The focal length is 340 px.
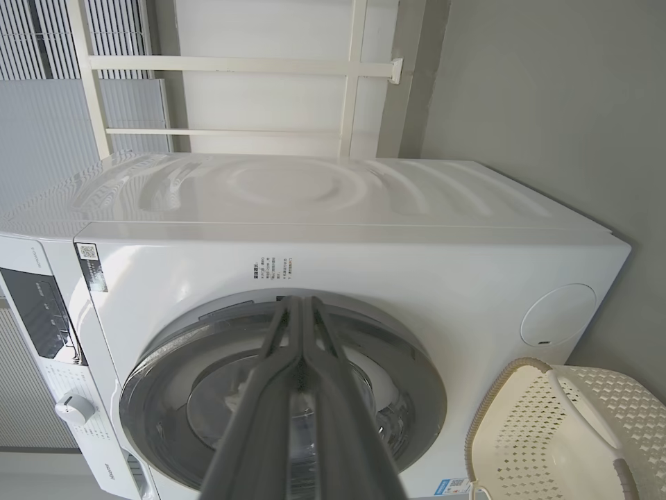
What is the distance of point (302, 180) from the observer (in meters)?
0.548

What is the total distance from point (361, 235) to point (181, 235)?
0.680 feet

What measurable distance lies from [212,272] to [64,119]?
1.037m

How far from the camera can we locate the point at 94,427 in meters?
0.491

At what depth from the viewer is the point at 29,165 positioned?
1.011m

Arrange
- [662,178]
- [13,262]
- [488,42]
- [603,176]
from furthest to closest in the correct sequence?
[488,42] → [603,176] → [662,178] → [13,262]

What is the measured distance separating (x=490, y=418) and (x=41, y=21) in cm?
146.4

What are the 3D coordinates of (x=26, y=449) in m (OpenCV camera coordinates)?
(-1.680, 1.108, 1.620)

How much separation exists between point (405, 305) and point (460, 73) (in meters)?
0.705

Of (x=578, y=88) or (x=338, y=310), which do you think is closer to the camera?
(x=338, y=310)

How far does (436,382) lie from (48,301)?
1.631 ft

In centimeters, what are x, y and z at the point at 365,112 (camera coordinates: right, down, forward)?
(10.7, -44.6, 111.9)

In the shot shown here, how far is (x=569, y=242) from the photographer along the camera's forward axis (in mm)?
427

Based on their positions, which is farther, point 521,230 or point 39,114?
point 39,114

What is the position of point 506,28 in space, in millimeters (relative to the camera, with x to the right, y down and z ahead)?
(346, -445, 705)

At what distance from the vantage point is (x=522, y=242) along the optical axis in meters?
0.417

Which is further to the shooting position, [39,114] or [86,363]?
[39,114]

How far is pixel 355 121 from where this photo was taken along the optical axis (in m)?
1.129

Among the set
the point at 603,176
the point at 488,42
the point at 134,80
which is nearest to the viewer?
the point at 603,176

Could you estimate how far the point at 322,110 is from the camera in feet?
3.502

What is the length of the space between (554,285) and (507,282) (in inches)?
2.47

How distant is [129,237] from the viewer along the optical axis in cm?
35.3

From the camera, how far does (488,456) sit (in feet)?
1.874
